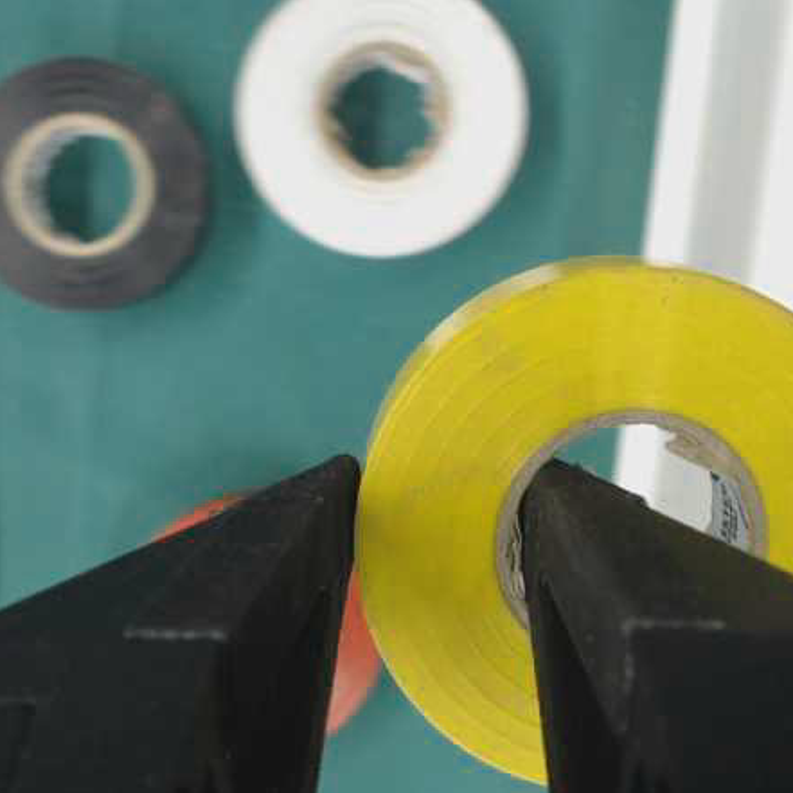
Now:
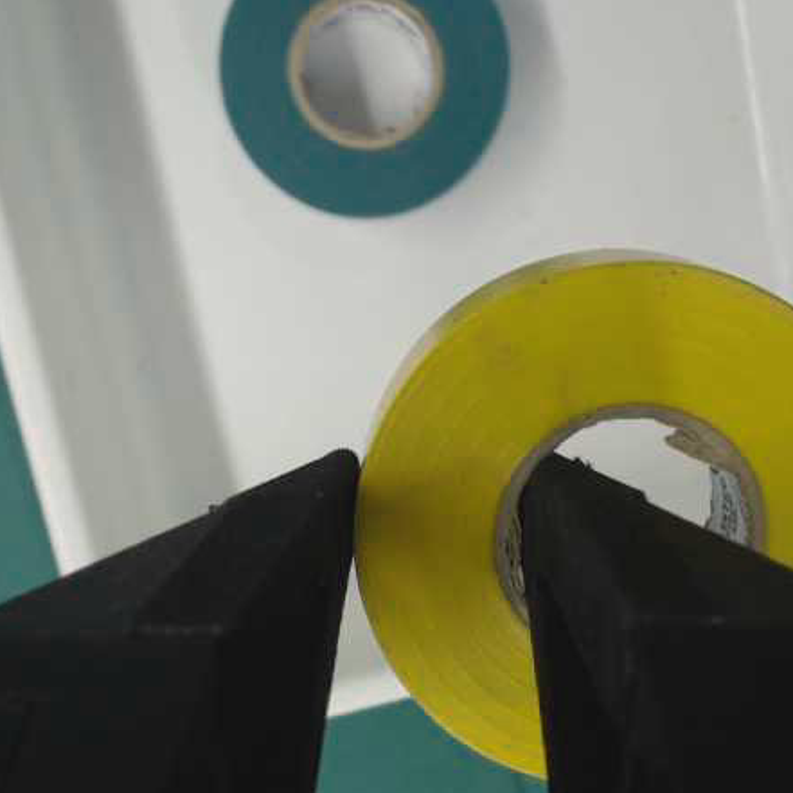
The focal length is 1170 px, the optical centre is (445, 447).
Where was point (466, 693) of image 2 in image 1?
moved
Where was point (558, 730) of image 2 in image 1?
on the gripper
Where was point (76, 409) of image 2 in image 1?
hidden
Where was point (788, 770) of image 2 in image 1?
on the gripper
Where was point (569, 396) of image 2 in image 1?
moved
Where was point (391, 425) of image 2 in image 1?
moved
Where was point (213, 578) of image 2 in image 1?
on the gripper
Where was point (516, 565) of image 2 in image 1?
moved
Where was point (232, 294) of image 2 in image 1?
hidden
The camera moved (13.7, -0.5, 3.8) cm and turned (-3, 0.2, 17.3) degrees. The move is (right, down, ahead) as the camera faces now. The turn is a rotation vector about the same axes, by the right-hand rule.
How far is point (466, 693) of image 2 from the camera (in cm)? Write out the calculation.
Same point in image 1: it moved, so can't triangulate
Depth ≈ 14.9 cm
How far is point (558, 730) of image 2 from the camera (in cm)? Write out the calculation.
Same point in image 1: it moves with the camera, so can't triangulate
Depth ≈ 12.7 cm
